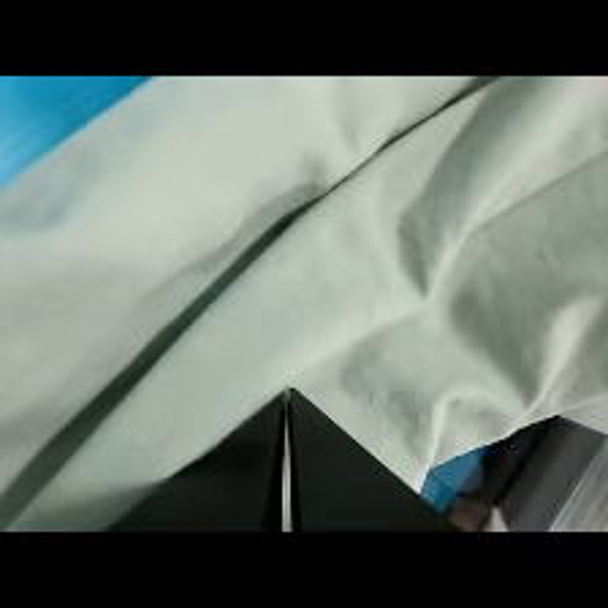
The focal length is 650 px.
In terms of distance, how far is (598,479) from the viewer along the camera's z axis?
36.7cm

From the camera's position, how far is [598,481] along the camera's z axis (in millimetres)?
368

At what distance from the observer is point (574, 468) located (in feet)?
1.177

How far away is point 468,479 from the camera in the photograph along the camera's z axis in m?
0.327

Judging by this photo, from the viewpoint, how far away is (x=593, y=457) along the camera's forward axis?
360 millimetres

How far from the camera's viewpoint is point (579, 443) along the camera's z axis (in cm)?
36.0

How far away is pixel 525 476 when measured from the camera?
357 millimetres
